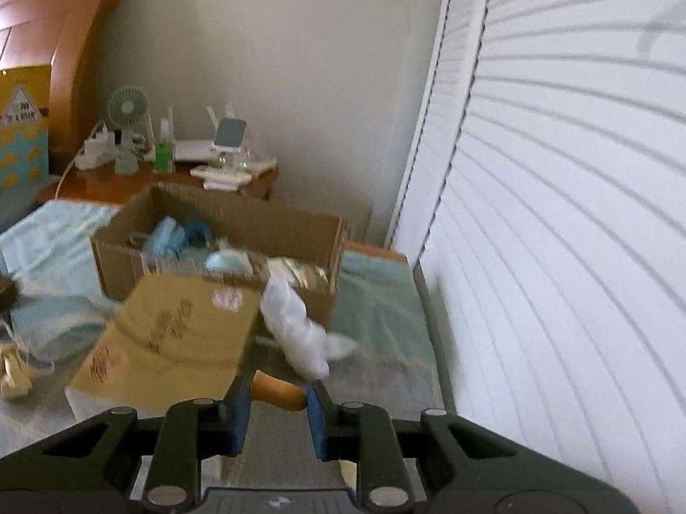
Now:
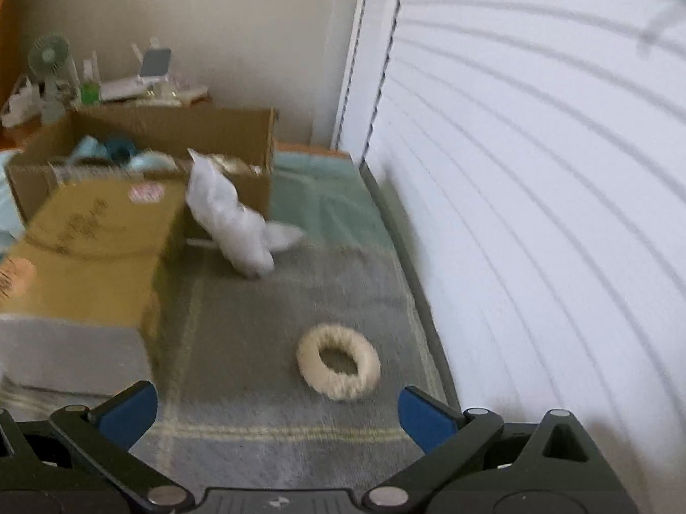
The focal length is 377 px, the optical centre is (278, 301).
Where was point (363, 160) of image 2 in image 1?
[417, 262]
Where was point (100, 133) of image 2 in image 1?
[179, 215]
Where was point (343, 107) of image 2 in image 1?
[404, 192]
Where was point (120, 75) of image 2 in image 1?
[194, 136]
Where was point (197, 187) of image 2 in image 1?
[271, 297]
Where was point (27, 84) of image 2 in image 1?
[104, 131]
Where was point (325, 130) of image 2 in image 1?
[385, 214]
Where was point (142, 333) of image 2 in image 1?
hidden
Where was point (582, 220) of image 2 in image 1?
[587, 378]
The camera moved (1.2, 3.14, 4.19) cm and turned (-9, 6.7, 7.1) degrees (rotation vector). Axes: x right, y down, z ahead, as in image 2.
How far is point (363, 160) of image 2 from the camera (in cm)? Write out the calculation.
Same point in image 1: (417, 262)
Lens distortion: too large to triangulate
Depth: about 48.0 cm
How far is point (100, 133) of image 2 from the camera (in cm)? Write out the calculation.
Same point in image 1: (179, 215)
Lens distortion: too large to triangulate
Depth: about 34.0 cm
